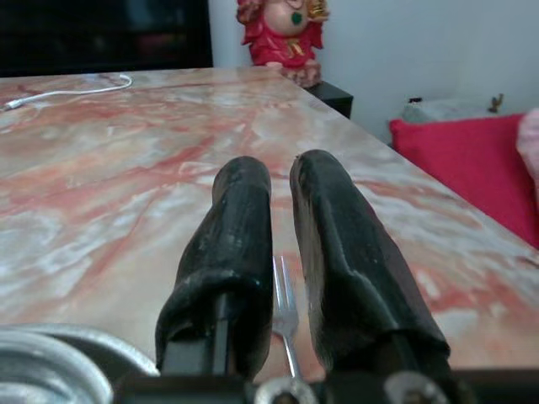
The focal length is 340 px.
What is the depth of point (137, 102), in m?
0.583
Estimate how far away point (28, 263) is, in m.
0.254
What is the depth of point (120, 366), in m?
0.160
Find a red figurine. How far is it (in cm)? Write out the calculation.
Position in the image: (282, 34)
Edge pixels: (242, 44), (322, 44)
Apparent size = 322 - 242 = 80 px
True size ≈ 30.0 cm
Depth = focal length * true size / apparent size = 340 * 30.0 / 80 = 127.5 cm
